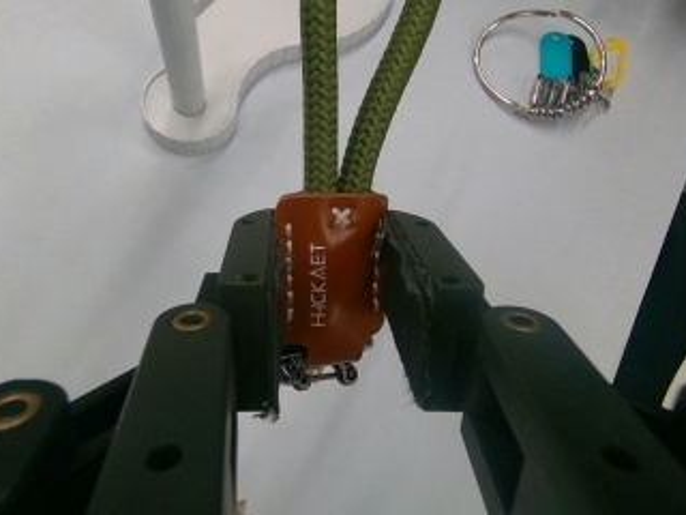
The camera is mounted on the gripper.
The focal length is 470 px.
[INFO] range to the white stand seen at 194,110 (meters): 0.280
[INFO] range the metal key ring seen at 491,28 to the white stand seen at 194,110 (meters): 0.232
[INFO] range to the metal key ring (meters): 0.346
